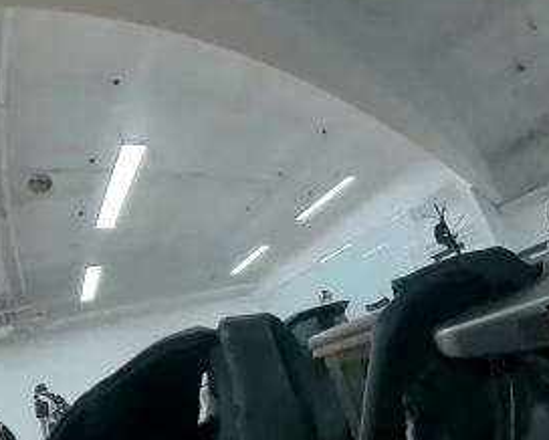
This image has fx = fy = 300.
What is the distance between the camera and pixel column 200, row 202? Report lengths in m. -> It's 5.415 m away.
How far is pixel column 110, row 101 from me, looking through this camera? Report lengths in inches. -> Around 117.6 in.
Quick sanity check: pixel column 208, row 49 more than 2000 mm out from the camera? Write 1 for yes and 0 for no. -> 1
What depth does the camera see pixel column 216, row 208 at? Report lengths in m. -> Estimated at 5.788 m.
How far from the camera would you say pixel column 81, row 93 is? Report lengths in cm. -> It's roughly 272.9 cm from the lens.
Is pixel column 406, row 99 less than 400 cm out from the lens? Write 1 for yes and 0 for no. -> 1
